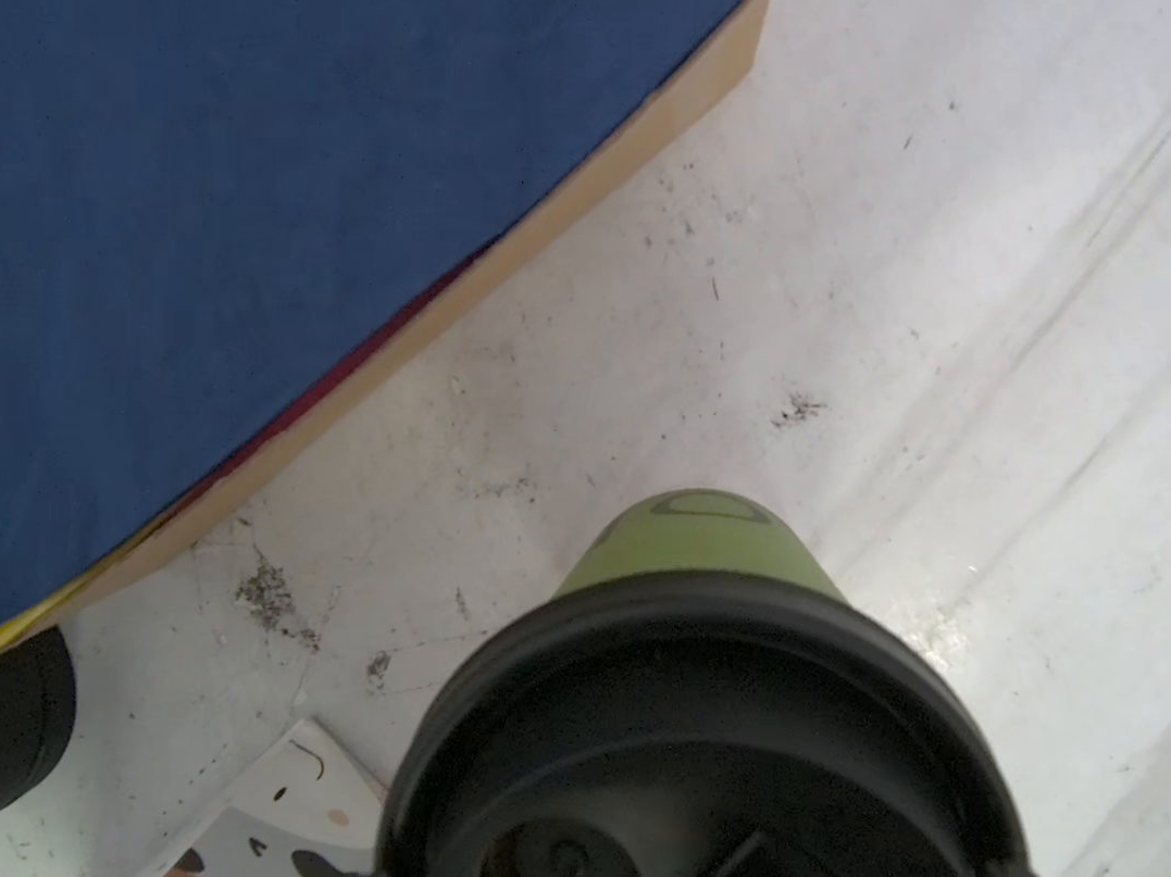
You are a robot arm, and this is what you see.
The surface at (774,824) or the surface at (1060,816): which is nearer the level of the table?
the surface at (1060,816)
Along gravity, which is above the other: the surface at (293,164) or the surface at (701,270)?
the surface at (293,164)
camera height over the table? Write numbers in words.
nineteen centimetres
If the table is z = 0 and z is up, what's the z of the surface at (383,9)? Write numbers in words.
five centimetres
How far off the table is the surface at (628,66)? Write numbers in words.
five centimetres
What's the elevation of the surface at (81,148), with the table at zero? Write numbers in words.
five centimetres
